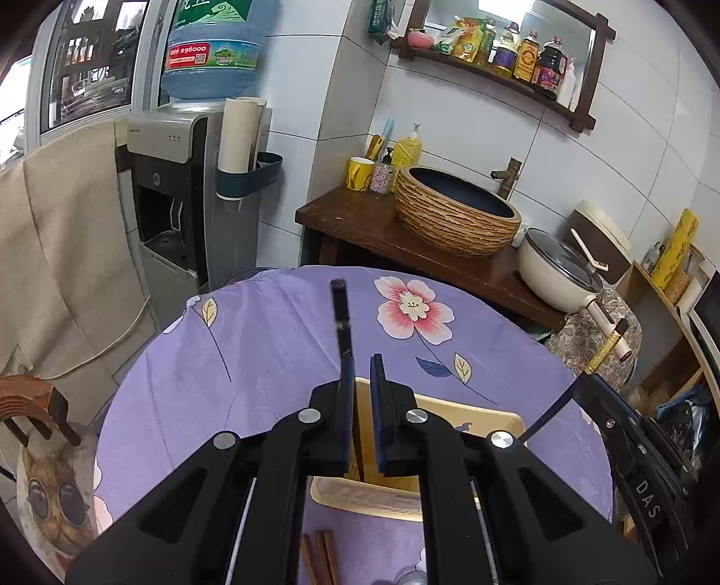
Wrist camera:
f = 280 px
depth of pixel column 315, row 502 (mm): 216
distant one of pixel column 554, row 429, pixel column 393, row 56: pixel column 393, row 56
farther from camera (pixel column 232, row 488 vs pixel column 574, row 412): pixel column 574, row 412
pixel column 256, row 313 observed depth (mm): 384
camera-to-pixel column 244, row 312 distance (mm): 380
